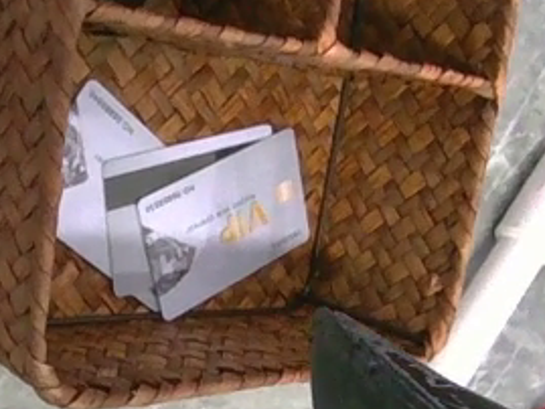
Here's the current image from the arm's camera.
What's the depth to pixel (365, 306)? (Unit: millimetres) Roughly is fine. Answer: Approx. 386 millimetres
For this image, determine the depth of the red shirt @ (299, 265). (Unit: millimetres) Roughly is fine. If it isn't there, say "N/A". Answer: N/A
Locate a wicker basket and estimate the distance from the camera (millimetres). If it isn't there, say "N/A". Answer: (19, 136), 232 millimetres
